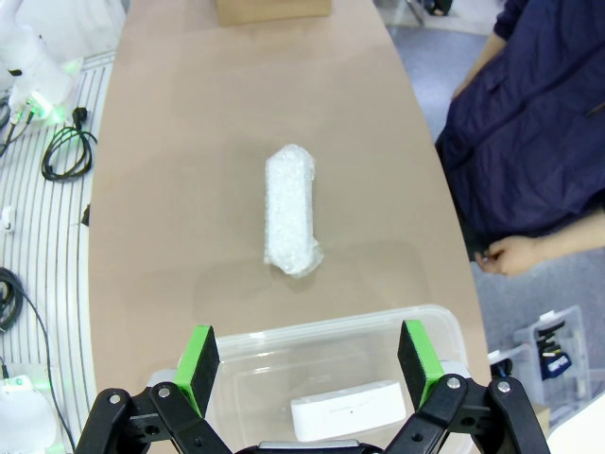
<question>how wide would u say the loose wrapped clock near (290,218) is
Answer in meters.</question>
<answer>I'd put it at 0.060 meters.</answer>
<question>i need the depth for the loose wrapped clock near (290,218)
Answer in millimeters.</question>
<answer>I'd estimate 425 millimeters.</answer>
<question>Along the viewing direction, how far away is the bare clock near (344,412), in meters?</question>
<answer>The bare clock near (344,412) sits about 0.361 meters away.</answer>
